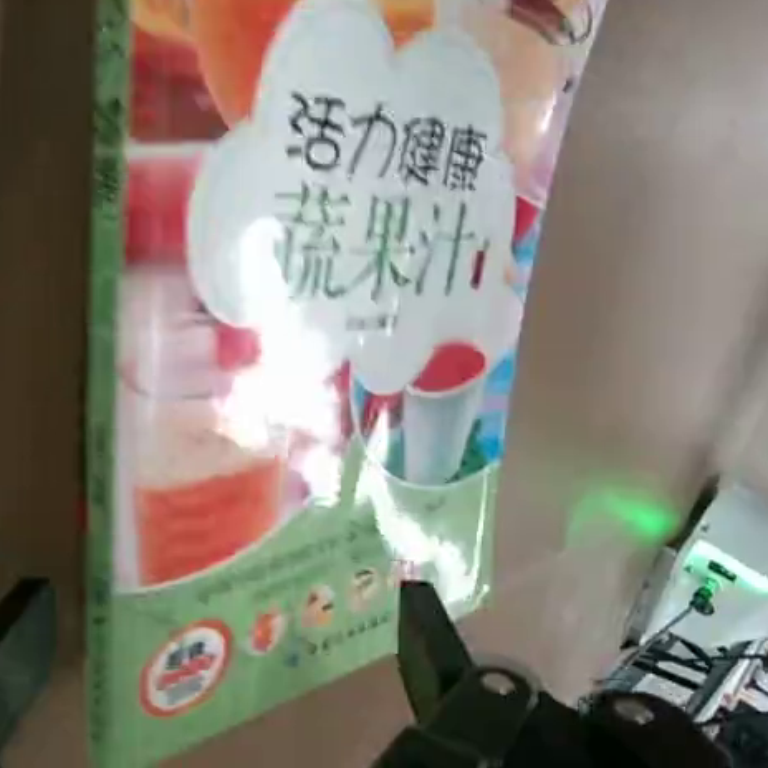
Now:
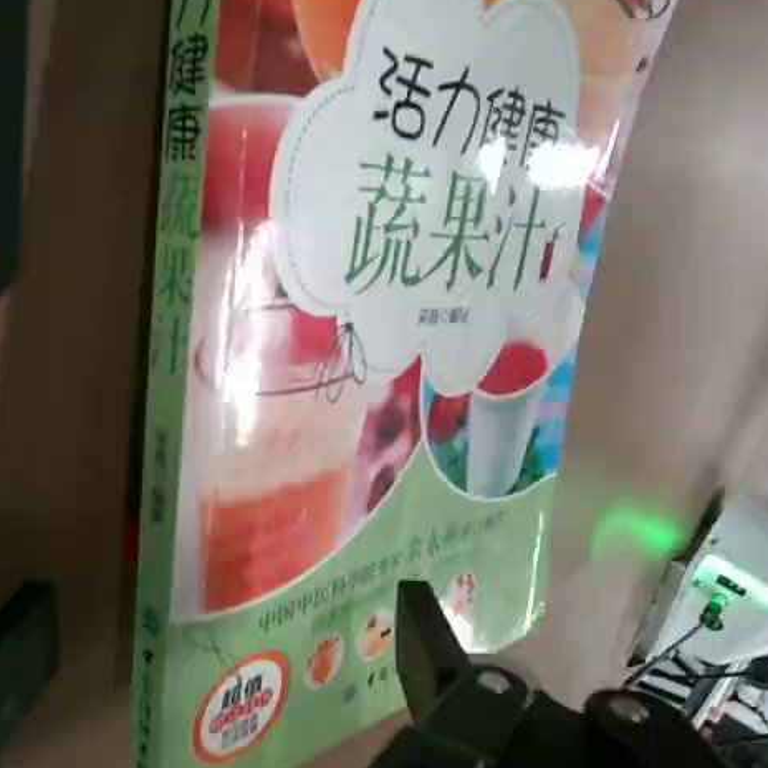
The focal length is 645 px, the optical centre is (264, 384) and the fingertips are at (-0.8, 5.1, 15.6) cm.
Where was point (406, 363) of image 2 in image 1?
[334, 366]
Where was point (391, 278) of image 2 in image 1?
[313, 293]
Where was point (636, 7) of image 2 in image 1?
[557, 35]
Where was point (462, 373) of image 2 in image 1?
[393, 373]
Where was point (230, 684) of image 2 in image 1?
[173, 648]
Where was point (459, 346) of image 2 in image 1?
[388, 349]
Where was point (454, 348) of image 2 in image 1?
[383, 351]
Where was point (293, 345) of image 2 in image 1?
[216, 355]
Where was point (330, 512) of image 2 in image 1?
[264, 498]
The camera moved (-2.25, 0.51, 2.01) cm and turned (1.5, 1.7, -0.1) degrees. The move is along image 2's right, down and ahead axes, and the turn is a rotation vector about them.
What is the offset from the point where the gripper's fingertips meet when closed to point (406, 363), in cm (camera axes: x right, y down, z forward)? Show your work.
Same point in image 1: (334, 366)
Lens distortion: small
Corrected for the turn = (334, 366) rotated by (-1.5, -1.7, 0.1) degrees = (315, 383)
Shift in x = 315 − 406 = -91 px
Pixels from centre = 315 − 264 = 51 px
Depth = (focal length × move right − pixels from centre × move ahead) / shift = (645 × (-2.25) − 51 × 2.01) / (-91) = (-1451.25 − 102.51) / (-91) = -1553.76 / (-91) = 17.1 cm
Right of the camera = (x − centre x) × depth / focal length = (406 − 264) × 17.1 / 645 = 3.8 cm
Down from the camera = (y − centre y) × depth / focal length = (363 − 384) × 17.1 / 645 = -0.6 cm
From the fingertips = (right, down, depth) − fingertips = (3.8, -0.6, 17.1) − (-0.8, 5.1, 15.6) = (4.6, -5.7, 1.5) cm
Would the fingertips close on that exact spot? no
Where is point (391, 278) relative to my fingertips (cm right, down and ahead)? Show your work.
Same point in image 1: (313, 293)
Lens distortion: small
Corrected for the turn = (313, 293) rotated by (-1.5, -1.7, 0.1) degrees = (294, 310)
Shift in x = 294 − 391 = -97 px
Pixels from centre = 294 − 264 = 30 px
Depth = (focal length × move right − pixels from centre × move ahead) / shift = (645 × (-2.25) − 30 × 2.01) / (-97) = (-1451.25 − 60.3) / (-97) = -1511.55 / (-97) = 15.6 cm
Right of the camera = (x − centre x) × depth / focal length = (391 − 264) × 15.6 / 645 = 3.1 cm
Down from the camera = (y − centre y) × depth / focal length = (278 − 384) × 15.6 / 645 = -2.6 cm
From the fingertips = (right, down, depth) − fingertips = (3.1, -2.6, 15.6) − (-0.8, 5.1, 15.6) = (3.9, -7.7, 0.0) cm
Would the fingertips close on that exact spot? no
